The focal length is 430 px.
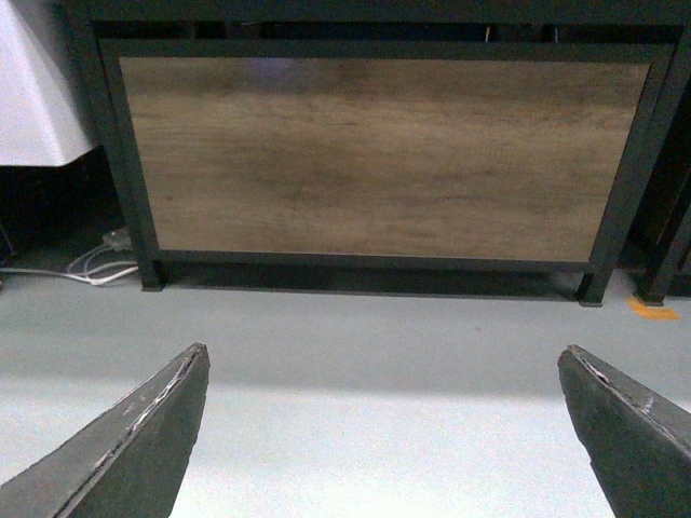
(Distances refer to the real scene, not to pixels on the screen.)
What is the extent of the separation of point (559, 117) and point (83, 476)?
0.874 meters

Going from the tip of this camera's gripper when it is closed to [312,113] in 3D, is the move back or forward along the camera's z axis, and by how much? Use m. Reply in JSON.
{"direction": "forward", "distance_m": 0.682}

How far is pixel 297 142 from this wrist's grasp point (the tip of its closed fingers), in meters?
0.760

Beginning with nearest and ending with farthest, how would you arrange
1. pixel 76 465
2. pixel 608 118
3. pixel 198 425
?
pixel 76 465
pixel 198 425
pixel 608 118

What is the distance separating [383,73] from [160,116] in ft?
1.382

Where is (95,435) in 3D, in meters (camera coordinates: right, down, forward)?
(-0.041, 0.028, 0.070)

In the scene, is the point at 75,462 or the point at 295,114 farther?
the point at 295,114

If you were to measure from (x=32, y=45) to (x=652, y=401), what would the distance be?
0.993 metres

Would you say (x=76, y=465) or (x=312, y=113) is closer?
(x=76, y=465)

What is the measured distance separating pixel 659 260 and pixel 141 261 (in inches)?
47.14

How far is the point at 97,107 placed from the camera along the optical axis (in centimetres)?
80.7

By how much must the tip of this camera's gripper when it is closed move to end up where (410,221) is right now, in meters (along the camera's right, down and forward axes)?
(0.126, -0.110, 0.783)

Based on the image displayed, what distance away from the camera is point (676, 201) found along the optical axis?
3.073ft

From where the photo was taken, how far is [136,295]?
1058 mm

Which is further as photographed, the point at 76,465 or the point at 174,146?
the point at 174,146

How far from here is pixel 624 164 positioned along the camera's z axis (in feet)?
2.694

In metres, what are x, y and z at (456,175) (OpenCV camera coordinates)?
(0.213, -0.172, 0.829)

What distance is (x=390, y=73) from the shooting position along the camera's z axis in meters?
0.743

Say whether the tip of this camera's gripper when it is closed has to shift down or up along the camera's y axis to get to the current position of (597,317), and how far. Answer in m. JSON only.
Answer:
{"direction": "down", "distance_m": 0.098}

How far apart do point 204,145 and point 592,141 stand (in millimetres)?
726

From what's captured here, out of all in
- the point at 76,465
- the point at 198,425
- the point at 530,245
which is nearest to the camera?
the point at 76,465

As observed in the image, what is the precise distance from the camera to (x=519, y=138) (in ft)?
2.588

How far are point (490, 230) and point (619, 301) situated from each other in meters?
0.397

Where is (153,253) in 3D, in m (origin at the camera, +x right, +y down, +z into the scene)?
(-0.432, -0.025, 0.965)

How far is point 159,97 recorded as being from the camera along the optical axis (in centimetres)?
78.4

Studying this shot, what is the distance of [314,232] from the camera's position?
2.982 ft

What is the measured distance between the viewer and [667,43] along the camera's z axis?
0.720 meters
